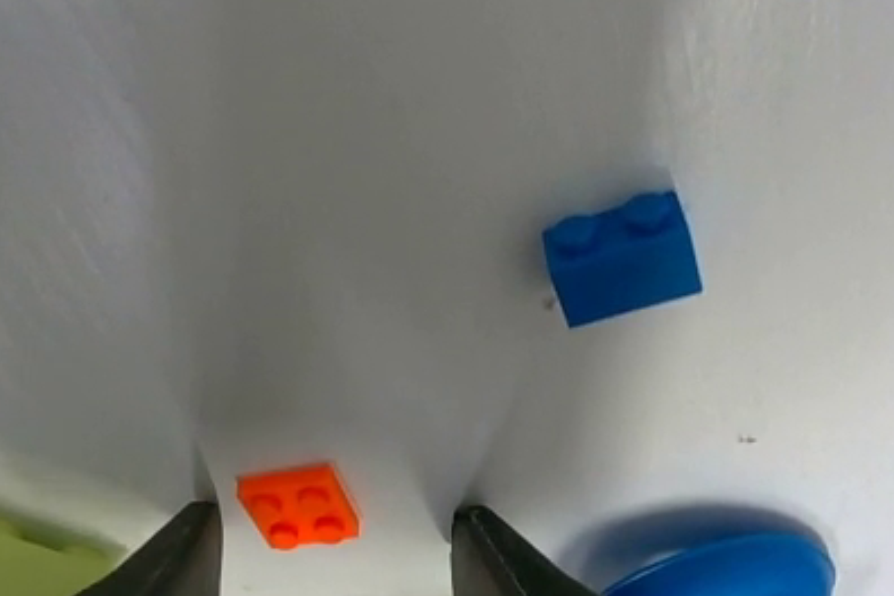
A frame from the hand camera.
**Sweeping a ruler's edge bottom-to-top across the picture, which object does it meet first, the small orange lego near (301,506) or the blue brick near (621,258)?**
The small orange lego.

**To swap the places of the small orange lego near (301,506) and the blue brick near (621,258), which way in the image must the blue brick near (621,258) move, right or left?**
Left.

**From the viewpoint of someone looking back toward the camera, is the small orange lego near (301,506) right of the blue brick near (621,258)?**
Yes.

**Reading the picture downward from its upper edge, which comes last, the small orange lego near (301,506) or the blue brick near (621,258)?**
The small orange lego.

